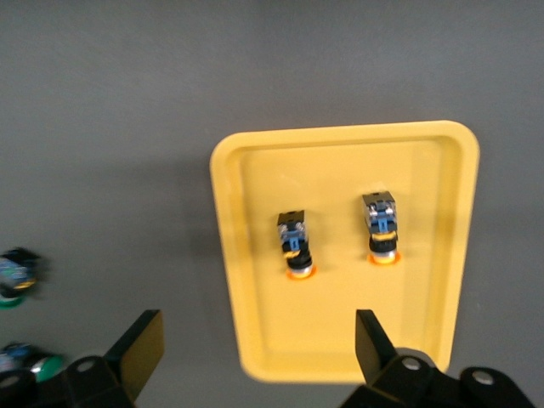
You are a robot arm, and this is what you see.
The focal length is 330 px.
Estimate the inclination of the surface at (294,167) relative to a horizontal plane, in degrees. 1
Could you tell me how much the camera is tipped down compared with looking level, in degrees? 69
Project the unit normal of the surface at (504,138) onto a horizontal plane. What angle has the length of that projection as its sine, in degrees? 0
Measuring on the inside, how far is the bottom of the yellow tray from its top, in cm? 2.7
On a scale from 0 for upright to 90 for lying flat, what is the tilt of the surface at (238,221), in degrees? 24
